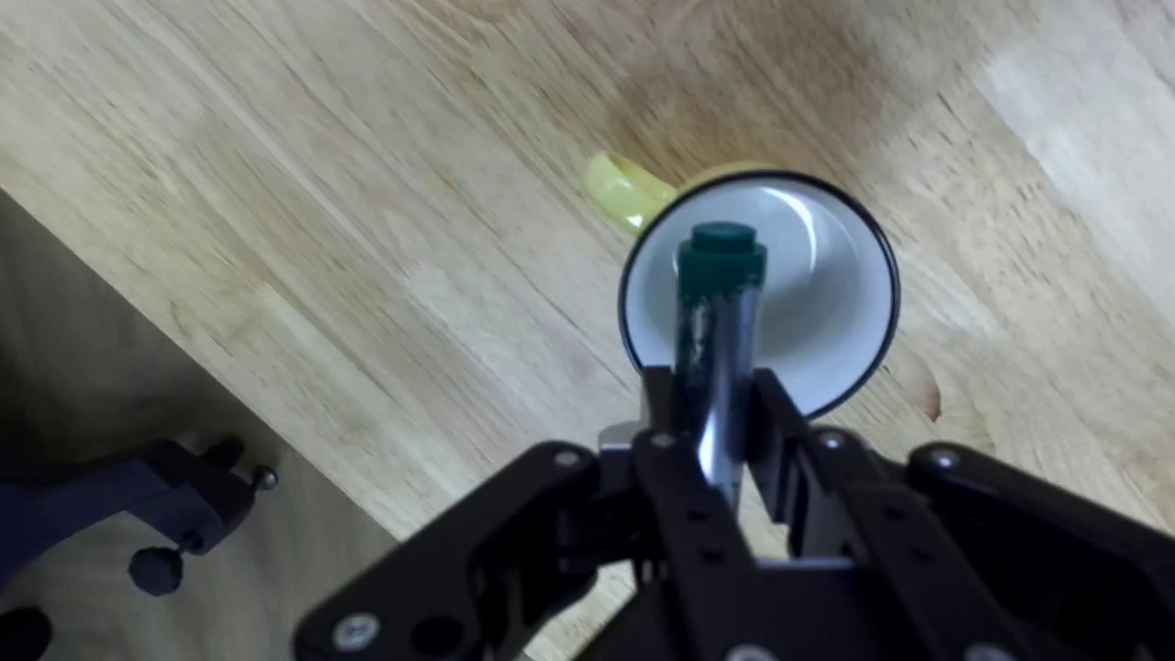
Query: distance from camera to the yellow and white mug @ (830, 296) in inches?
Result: 10.9 inches
